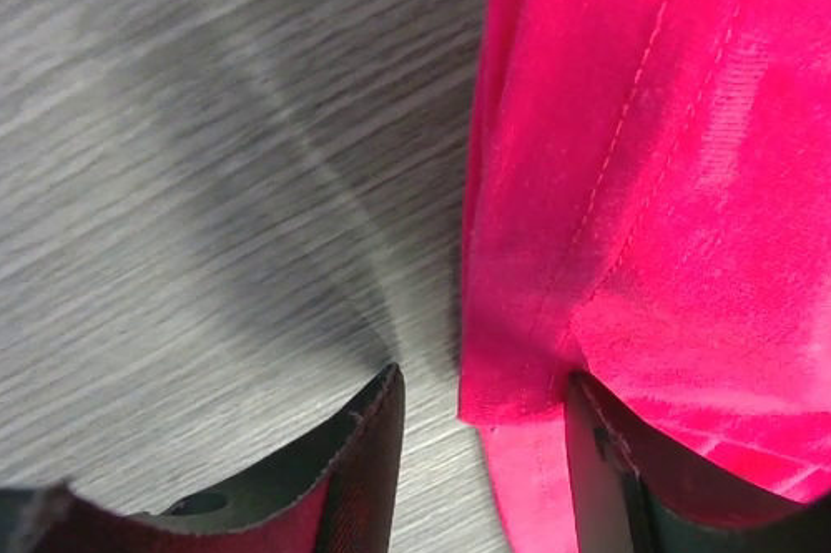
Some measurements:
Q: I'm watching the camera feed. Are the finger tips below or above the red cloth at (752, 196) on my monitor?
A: The finger tips appear below the red cloth at (752, 196) in the camera image.
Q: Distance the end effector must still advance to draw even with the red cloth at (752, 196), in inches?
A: The red cloth lies ahead of the gripper tips, along the gripper axis, by 0.5 inches.
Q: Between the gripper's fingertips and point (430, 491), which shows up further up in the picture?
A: The gripper's fingertips are further up in the picture.
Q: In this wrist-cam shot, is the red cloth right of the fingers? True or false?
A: true
